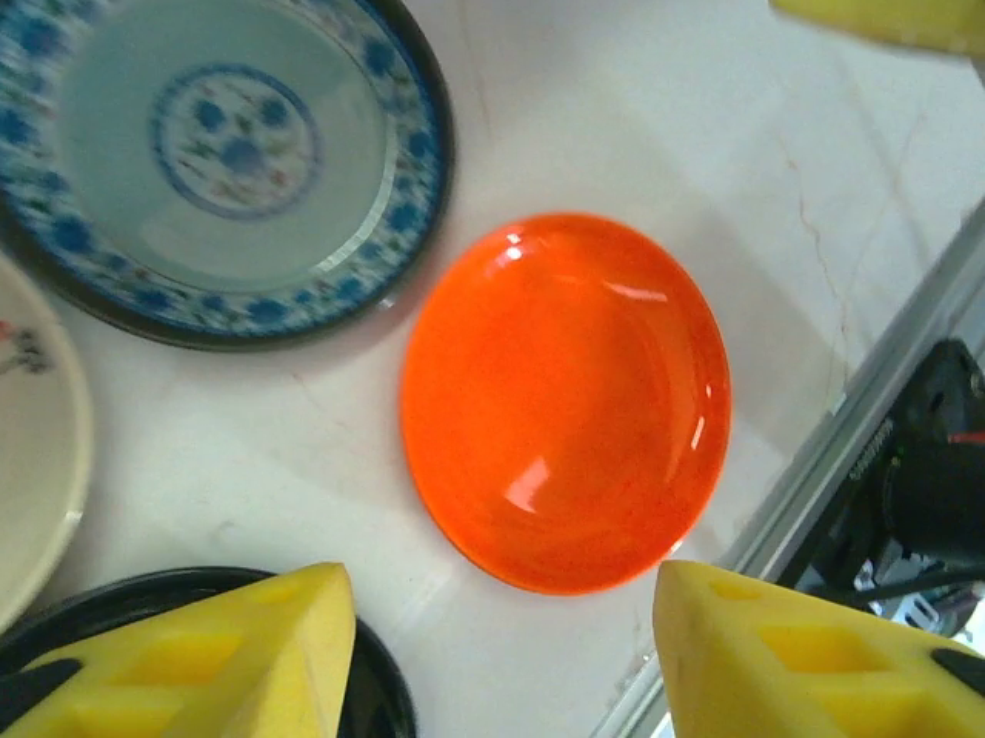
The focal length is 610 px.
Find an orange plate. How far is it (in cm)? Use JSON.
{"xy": [565, 395], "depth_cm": 25.1}
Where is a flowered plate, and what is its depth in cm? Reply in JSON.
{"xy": [227, 168], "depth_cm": 20.5}
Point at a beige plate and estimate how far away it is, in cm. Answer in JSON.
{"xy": [46, 406], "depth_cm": 17.5}
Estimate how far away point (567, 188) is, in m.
0.261
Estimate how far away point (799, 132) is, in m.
0.320
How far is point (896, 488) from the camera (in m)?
0.310
